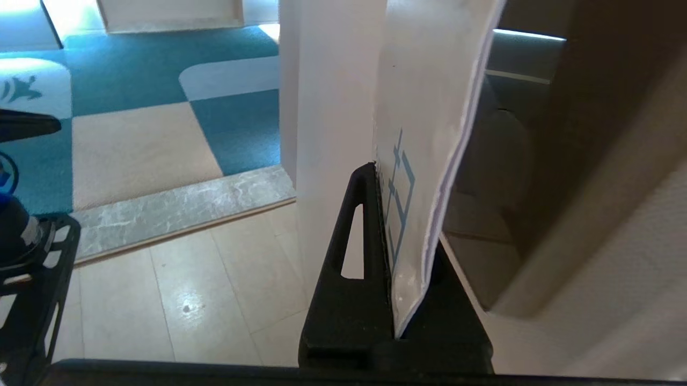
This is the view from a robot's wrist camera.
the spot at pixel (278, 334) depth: 3.2 ft.
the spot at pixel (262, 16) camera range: 9.4 ft.
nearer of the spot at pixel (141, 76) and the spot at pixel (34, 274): The spot at pixel (34, 274).
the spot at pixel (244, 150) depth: 5.2 ft.
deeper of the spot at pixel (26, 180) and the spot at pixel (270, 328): The spot at pixel (26, 180).
